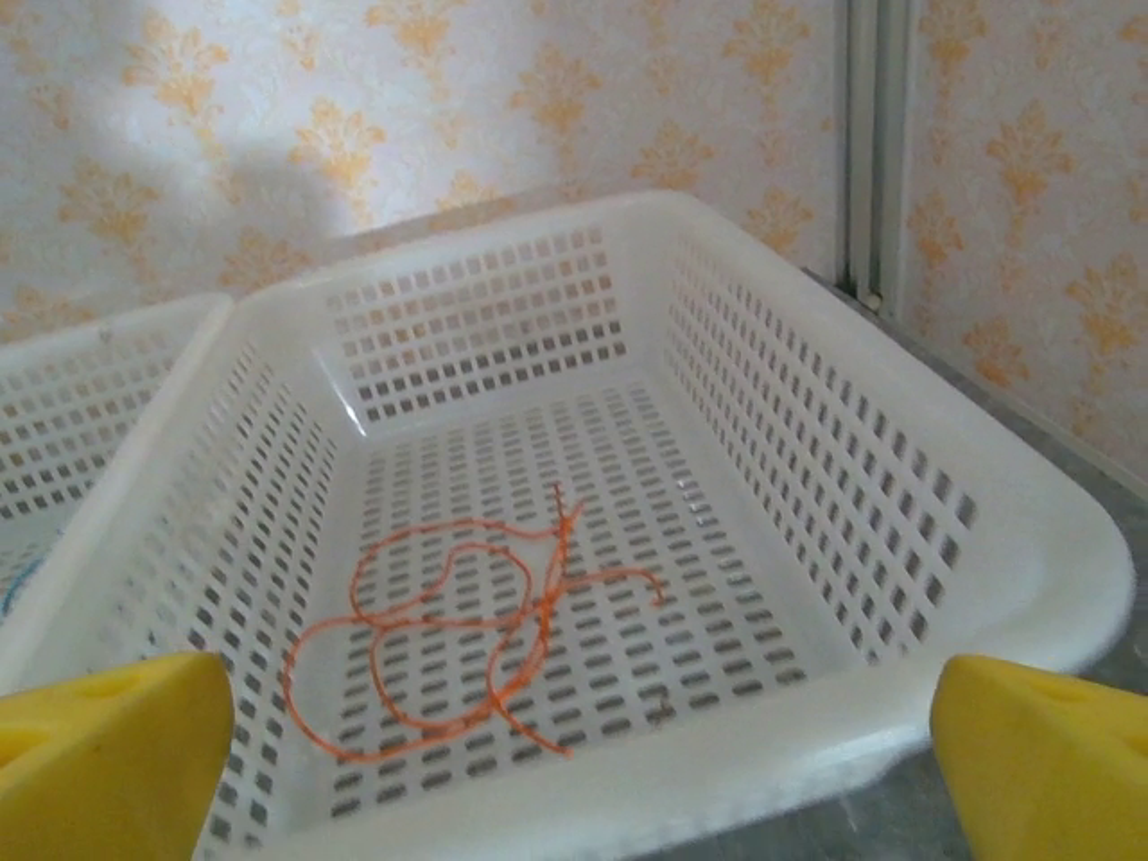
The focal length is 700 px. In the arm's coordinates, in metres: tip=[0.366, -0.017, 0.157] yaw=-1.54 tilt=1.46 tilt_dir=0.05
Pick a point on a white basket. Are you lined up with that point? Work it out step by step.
White basket: pixel (847, 530)
Spot straight below the gripper: below the picture
Error right in the picture ≈ 0.074 m
Error up in the picture ≈ 0.128 m
Picture right, in the arm's axes = (cos(yaw), sin(yaw)) = (cos(-1.54), sin(-1.54)) = (0.031, -1.000)
Picture up, in the arm's axes = (-sin(yaw), cos(yaw)) = (1.000, 0.031)
Move = error right * picture right + error up * picture up = 0.074 * (0.031, -1.000) + 0.128 * (1.000, 0.031) = (0.130, -0.070) m
New position = tip + move = (0.366, -0.017) + (0.130, -0.070) = (0.496, -0.087) m
Distance to move = sqrt(0.130^2 + (-0.070)^2) = 0.148 m
Lined up (within 0.02 m)? 0.148 >= 0.02, so no
